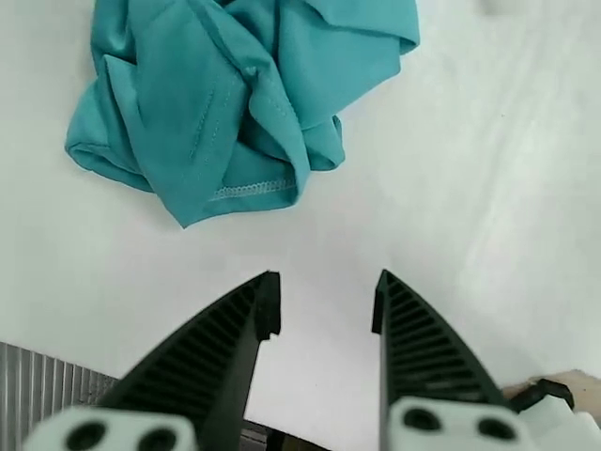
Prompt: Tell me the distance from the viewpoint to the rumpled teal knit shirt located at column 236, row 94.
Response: Depth: 185 millimeters.

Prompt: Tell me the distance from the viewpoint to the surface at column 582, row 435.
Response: Depth: 197 millimeters.

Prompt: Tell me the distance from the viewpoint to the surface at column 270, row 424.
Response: Depth: 272 millimeters.

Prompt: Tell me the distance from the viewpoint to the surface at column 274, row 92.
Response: Depth: 174 millimeters.

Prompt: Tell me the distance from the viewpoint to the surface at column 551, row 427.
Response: Depth: 215 millimeters.

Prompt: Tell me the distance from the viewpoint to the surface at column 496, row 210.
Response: Depth: 212 millimeters.

